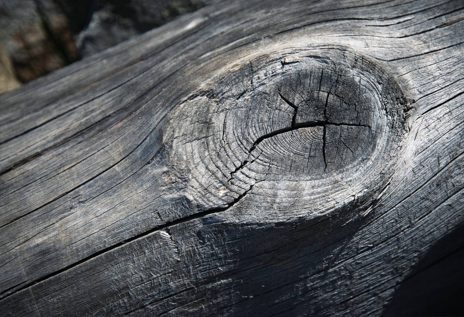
How much is the width of the wood knot at pixel (292,130), in cm? Round it. Digits only. -> 7
Can u tell how long the wood knot at pixel (292,130) is
(Unit: cm) Round it. Digits only. -> 10
